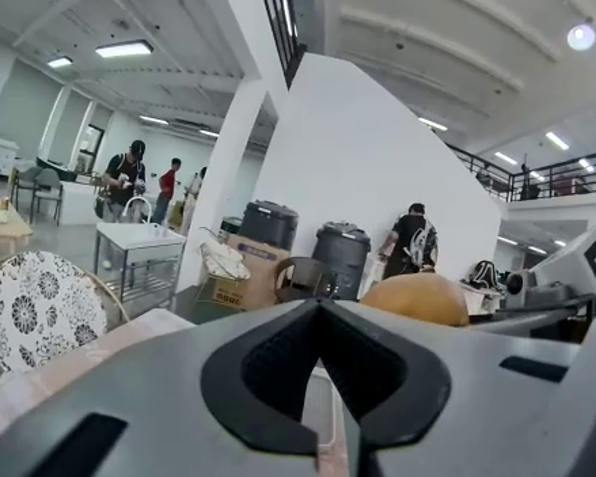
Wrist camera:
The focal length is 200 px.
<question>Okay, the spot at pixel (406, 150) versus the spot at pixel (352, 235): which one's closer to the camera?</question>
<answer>The spot at pixel (352, 235).</answer>
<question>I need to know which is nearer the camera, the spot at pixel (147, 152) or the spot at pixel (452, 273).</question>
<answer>The spot at pixel (452, 273).</answer>
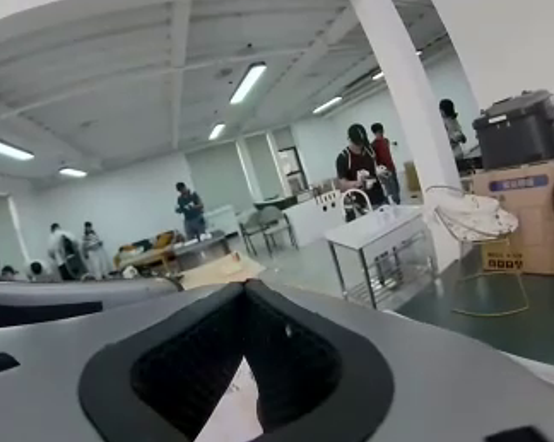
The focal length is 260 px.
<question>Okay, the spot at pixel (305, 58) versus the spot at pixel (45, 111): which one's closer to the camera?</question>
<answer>The spot at pixel (45, 111).</answer>
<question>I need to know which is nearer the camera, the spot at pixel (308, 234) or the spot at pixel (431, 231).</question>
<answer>The spot at pixel (431, 231).</answer>
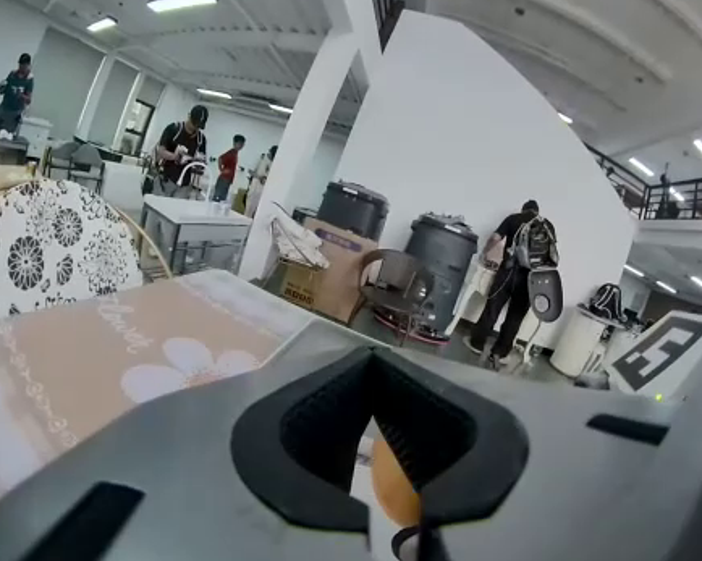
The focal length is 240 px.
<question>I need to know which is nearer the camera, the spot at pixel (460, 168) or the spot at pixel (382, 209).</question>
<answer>The spot at pixel (382, 209).</answer>
